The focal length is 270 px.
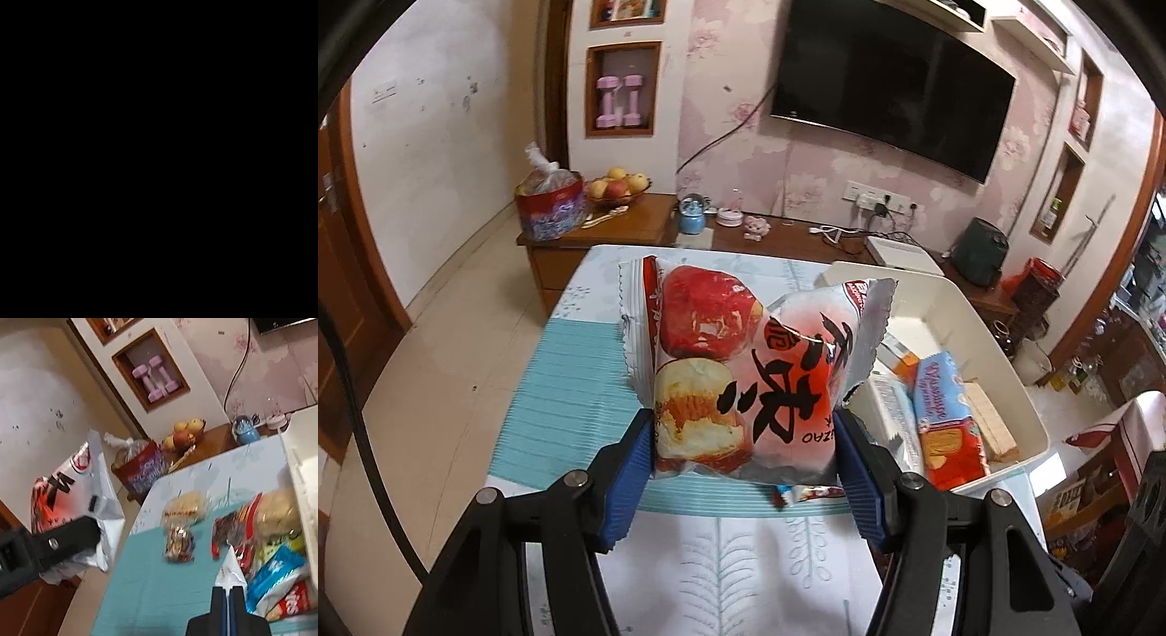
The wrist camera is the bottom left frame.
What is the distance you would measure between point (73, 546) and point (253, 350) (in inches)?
53.32

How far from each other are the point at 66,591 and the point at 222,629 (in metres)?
2.173

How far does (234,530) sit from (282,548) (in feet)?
0.266

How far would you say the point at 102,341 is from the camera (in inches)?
51.47

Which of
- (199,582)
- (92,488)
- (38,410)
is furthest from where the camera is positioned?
(38,410)

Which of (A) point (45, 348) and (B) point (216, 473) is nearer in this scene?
(B) point (216, 473)

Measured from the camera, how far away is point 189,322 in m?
1.216

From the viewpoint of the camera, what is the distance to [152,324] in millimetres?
1189

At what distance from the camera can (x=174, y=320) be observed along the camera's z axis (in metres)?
1.236

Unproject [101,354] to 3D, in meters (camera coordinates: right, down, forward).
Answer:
(-0.356, -0.686, 1.352)

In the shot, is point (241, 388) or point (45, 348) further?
point (45, 348)

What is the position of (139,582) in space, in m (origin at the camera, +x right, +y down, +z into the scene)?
(-0.037, 0.168, 0.408)

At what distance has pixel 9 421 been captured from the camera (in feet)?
6.309

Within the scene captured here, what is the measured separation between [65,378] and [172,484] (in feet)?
7.929

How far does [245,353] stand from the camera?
3.960 ft

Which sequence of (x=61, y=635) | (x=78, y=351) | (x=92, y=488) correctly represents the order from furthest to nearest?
(x=78, y=351) > (x=61, y=635) > (x=92, y=488)

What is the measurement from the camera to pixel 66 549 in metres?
0.124

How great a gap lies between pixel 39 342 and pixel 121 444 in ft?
6.649

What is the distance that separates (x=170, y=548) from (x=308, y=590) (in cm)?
22.3

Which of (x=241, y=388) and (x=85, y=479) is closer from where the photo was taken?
(x=85, y=479)

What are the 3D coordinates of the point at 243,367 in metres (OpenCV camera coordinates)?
(0.400, -0.589, 1.256)

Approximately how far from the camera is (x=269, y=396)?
1285 mm

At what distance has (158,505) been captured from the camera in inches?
22.81
